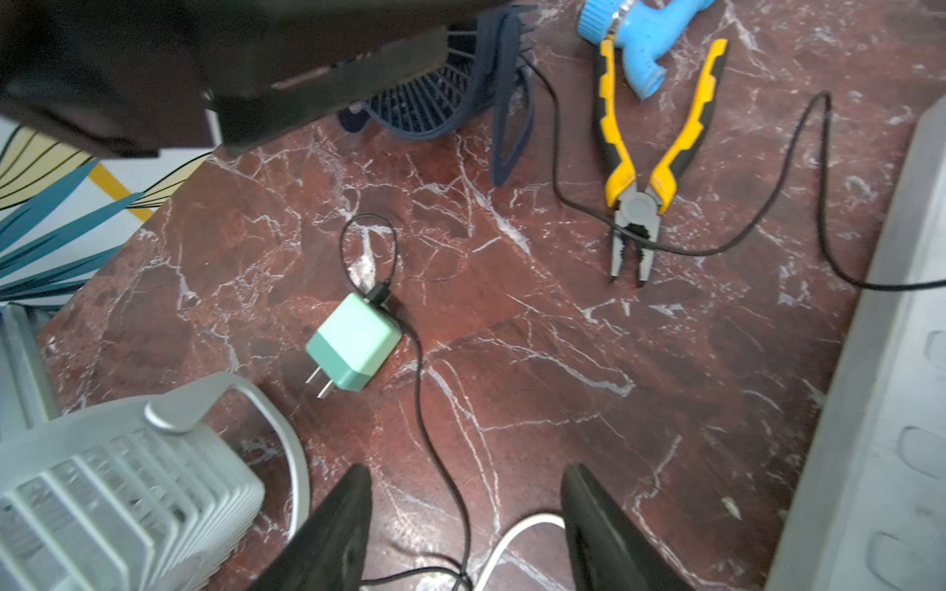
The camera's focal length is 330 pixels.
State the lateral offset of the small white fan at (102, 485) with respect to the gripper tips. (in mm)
left 136 millimetres
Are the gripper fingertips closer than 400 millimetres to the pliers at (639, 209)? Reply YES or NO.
YES
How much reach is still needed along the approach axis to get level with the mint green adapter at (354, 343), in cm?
about 10.9 centimetres
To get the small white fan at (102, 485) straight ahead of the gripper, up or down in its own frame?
down
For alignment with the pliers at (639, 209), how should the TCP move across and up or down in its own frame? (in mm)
right 104 millimetres / up 40 millimetres
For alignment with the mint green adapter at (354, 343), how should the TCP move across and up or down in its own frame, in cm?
left 7.1 centimetres / down 3.1 centimetres
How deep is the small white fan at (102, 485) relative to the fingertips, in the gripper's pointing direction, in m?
about 0.017 metres
